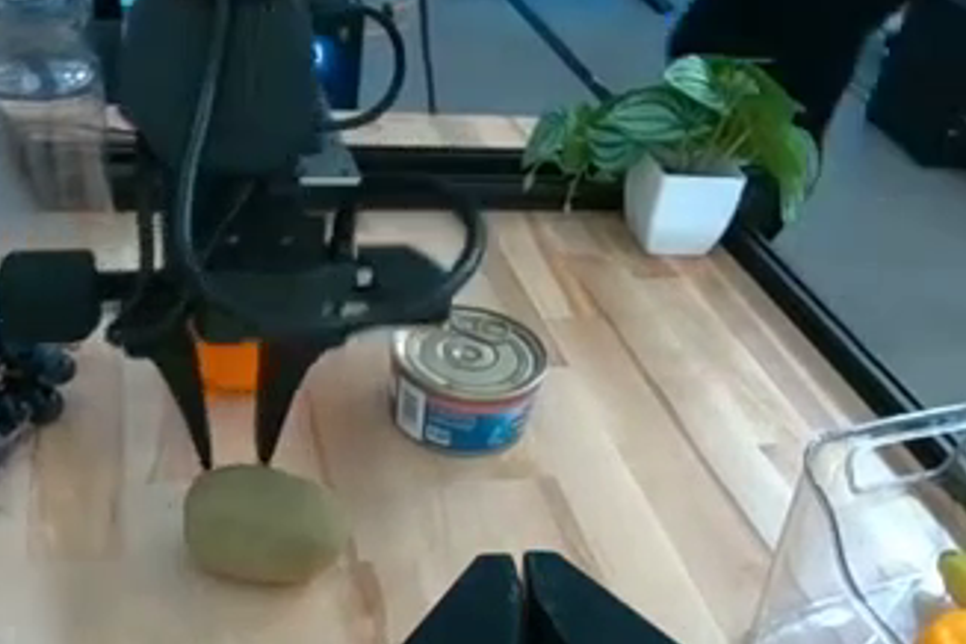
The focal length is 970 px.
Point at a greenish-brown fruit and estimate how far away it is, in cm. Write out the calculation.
Location: (264, 521)
Endpoints: (184, 525), (347, 525)
Apparent span = 347 - 184 = 163 px
Physical span ~ 7.2 cm
Depth = focal length * physical span / apparent span = 970 * 7.2 / 163 = 42.8 cm
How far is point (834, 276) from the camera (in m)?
2.57
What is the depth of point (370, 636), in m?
0.42
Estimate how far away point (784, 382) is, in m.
0.62
